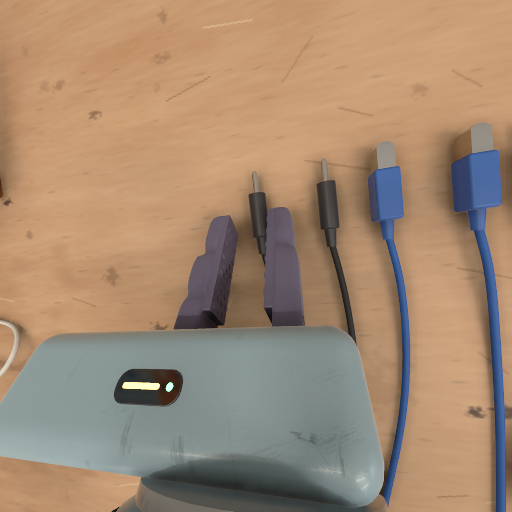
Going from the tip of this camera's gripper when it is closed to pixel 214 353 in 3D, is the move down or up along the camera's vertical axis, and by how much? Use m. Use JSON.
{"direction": "down", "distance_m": 0.045}

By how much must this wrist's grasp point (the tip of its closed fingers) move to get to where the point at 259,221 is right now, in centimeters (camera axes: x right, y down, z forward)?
(-0.5, -0.1, 1.0)

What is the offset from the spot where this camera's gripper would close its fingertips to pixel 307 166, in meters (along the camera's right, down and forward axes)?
(0.023, -0.034, 0.012)

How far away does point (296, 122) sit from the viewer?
0.129 metres

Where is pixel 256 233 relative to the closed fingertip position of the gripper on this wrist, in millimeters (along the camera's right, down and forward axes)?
(-7, 6, 11)

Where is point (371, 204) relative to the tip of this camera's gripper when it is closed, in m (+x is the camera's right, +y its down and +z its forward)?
(0.056, -0.009, 0.002)

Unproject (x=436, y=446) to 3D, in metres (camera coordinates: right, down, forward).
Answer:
(0.103, 0.109, 0.124)

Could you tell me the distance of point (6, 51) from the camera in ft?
0.561

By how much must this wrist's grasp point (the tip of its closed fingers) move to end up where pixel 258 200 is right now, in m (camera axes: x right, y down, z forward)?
(-0.006, -0.013, 0.009)

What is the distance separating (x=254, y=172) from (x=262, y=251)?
4.7 cm

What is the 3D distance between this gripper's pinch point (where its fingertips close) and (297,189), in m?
0.031

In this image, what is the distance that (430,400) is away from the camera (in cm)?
12.3

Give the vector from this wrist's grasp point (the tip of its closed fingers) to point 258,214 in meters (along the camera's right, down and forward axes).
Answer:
(-0.006, -0.005, 0.010)

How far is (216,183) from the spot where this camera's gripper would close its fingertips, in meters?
0.050

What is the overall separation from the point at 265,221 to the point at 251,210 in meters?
0.011

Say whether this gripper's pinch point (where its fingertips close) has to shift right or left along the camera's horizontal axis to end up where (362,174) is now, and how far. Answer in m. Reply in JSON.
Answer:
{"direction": "right", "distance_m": 0.053}

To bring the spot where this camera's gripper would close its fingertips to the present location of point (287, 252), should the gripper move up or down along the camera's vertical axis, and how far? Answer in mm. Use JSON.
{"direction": "down", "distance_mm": 18}

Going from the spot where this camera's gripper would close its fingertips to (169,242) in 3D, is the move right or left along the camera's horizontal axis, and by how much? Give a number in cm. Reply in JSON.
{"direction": "left", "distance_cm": 6.8}

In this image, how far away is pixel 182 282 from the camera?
0.151 metres
